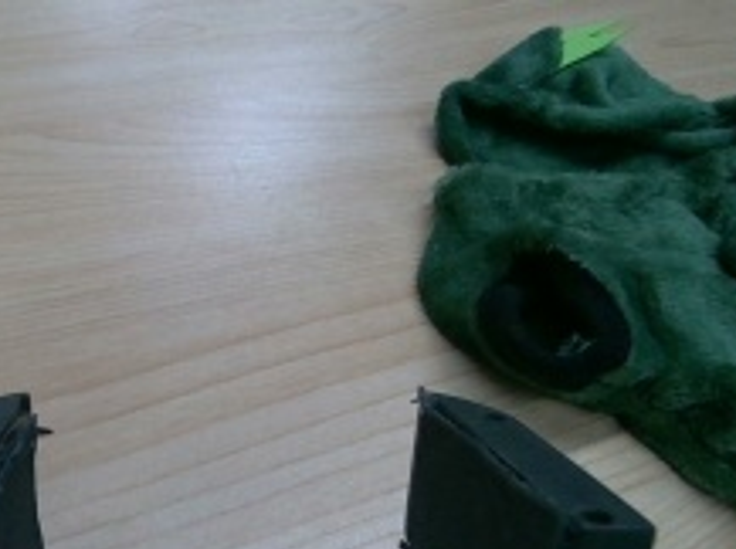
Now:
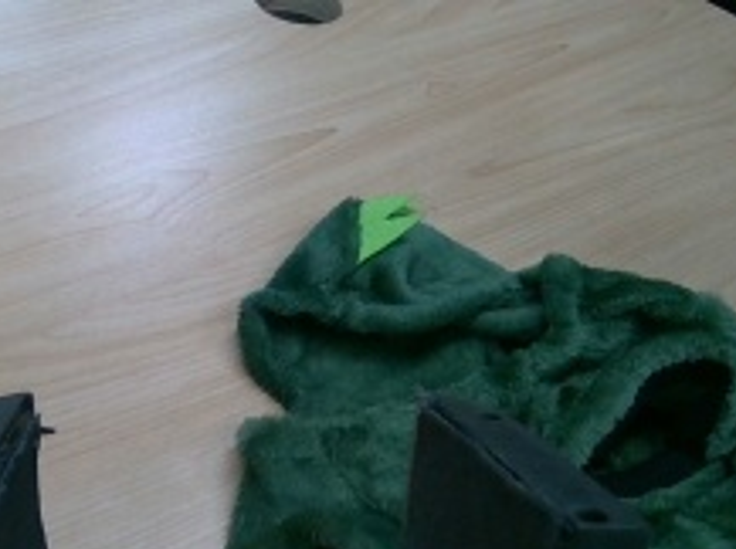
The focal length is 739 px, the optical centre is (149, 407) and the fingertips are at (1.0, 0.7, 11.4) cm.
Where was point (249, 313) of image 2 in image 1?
[449, 99]
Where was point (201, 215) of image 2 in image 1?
[401, 36]
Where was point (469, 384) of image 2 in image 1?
[656, 183]
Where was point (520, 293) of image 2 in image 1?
[714, 119]
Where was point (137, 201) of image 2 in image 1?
[339, 19]
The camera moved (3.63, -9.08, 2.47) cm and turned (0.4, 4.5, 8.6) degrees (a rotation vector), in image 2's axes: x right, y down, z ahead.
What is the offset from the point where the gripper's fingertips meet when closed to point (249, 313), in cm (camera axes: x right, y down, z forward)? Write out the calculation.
In image 1: (449, 99)
Lens distortion: small
Corrected for the turn = (449, 99) rotated by (-0.4, -4.5, -8.6) degrees = (336, 77)
Disparity in y = 77 - 313 = -236 px
Pixels from centre = 77 - 407 = -330 px
Depth = (focal length * move down - pixels from centre * move ahead) / disparity = (739 * (-9.08) - (-330) * 2.47) / (-236) = (-6710.12 - (-815.1)) / (-236) = -5895.02 / (-236) = 25.0 cm
Right of the camera = (x - centre x) * depth / focal length = (249 - 149) * 25.0 / 739 = 3.4 cm
Down from the camera = (y - centre y) * depth / focal length = (313 - 407) * 25.0 / 739 = -3.2 cm
Offset = (right, down, depth) - fingertips = (3.4, -3.2, 25.0) - (1.0, 0.7, 11.4) = (2.4, -3.9, 13.6) cm
Is that point where the fingertips would close? no
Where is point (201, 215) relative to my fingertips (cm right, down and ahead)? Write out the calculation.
In image 1: (401, 36)
Lens distortion: small
Corrected for the turn = (401, 36) rotated by (-0.4, -4.5, -8.6) degrees = (281, 21)
Disparity in y = 21 - 215 = -194 px
Pixels from centre = 21 - 407 = -386 px
Depth = (focal length * move down - pixels from centre * move ahead) / disparity = (739 * (-9.08) - (-386) * 2.47) / (-194) = (-6710.12 - (-953.42)) / (-194) = -5756.7 / (-194) = 29.7 cm
Right of the camera = (x - centre x) * depth / focal length = (201 - 149) * 29.7 / 739 = 2.1 cm
Down from the camera = (y - centre y) * depth / focal length = (215 - 407) * 29.7 / 739 = -7.7 cm
Offset = (right, down, depth) - fingertips = (2.1, -7.7, 29.7) - (1.0, 0.7, 11.4) = (1.1, -8.4, 18.3) cm
Is that point where the fingertips would close? no
